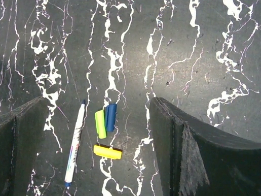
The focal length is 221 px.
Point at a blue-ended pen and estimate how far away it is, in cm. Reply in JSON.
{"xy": [75, 142], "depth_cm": 33.6}
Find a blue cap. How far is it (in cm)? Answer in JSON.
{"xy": [110, 117], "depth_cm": 32.6}
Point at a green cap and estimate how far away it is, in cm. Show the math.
Location: (100, 124)
Endpoints: (98, 110), (102, 138)
Size in the image = sqrt((102 - 98)^2 + (138 - 110)^2) = 28 px
Actual size ≈ 4.2 cm
Distance from the camera = focal length * actual size / size in the image = 221 * 4.2 / 28 = 33.1 cm
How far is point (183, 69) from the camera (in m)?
0.32
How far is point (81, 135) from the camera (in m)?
0.34
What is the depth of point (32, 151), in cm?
11.2
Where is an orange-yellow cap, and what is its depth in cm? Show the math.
Location: (107, 152)
Endpoints: (93, 149), (121, 156)
Size in the image = sqrt((121 - 93)^2 + (156 - 149)^2) = 29 px
Actual size ≈ 4.2 cm
Distance from the camera = focal length * actual size / size in the image = 221 * 4.2 / 29 = 32.0 cm
